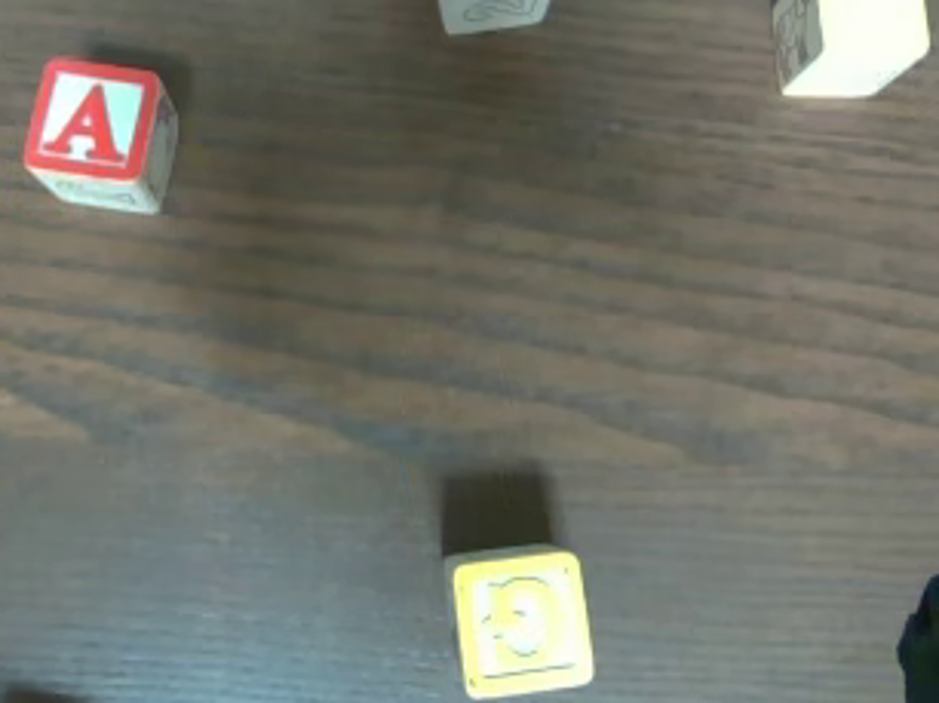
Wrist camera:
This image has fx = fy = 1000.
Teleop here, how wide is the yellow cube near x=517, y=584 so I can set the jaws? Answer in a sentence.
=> Measured across, the yellow cube near x=517, y=584 comes to 3.0 centimetres.
